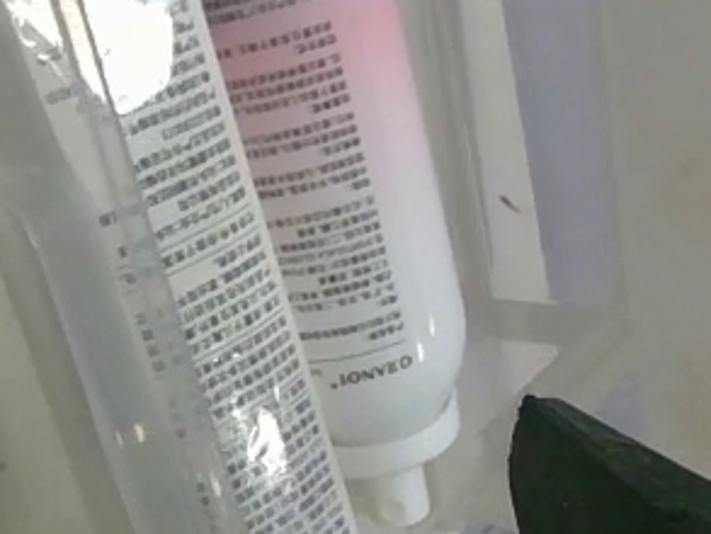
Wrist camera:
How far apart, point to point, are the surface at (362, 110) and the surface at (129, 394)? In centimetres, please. About 6.3cm.
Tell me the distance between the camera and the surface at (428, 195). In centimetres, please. About 20.3cm.
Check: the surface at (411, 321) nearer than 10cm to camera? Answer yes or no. No.
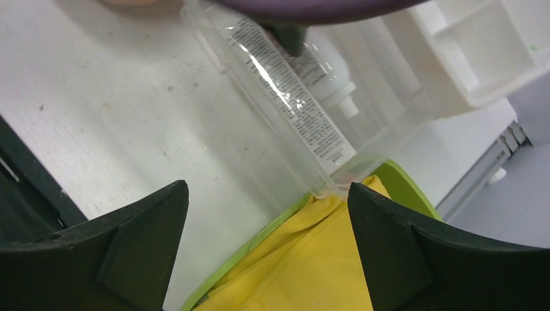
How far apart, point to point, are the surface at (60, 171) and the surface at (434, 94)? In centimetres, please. About 41.2cm.
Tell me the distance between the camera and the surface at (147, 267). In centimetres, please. About 10.1cm.
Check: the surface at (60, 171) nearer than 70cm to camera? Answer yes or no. Yes.
